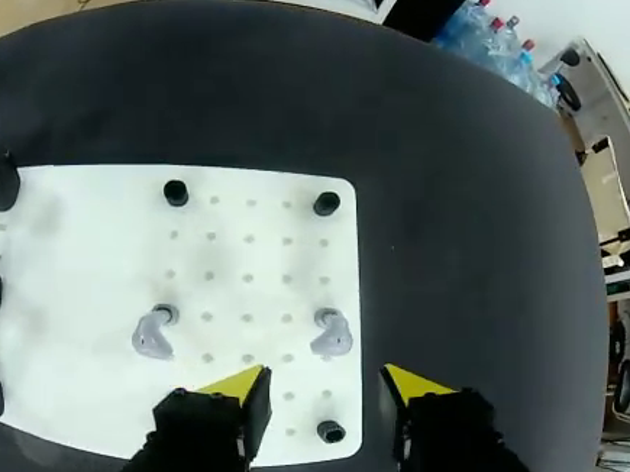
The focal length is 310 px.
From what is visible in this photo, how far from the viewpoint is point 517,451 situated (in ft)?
0.56

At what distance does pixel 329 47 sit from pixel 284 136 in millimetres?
107

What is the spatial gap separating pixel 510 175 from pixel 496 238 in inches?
3.03

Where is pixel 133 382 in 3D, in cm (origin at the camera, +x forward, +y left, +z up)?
(11.8, 9.0, -6.9)

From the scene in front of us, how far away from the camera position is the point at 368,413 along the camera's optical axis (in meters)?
0.15

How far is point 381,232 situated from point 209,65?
0.17 meters

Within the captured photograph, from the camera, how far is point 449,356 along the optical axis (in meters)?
0.17

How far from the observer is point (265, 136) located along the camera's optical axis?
18.1 centimetres

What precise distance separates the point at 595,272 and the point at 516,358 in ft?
0.71

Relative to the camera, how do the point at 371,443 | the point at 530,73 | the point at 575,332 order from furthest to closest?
the point at 530,73, the point at 575,332, the point at 371,443

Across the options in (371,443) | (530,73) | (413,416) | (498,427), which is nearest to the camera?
(413,416)

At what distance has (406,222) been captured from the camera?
19.2 cm

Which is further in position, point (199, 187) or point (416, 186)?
point (416, 186)

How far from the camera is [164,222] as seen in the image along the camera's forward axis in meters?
0.14

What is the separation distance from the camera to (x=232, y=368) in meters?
0.14

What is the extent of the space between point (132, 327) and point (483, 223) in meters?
0.24

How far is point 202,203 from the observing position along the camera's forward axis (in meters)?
0.15

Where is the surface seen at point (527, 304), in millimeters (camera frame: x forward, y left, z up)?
(208, -179, -55)

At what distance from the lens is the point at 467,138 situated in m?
0.24

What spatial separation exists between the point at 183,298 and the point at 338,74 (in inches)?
7.49

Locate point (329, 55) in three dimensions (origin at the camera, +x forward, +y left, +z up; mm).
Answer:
(218, -9, 147)

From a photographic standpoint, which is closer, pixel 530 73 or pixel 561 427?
pixel 561 427

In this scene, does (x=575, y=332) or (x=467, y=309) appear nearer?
(x=467, y=309)
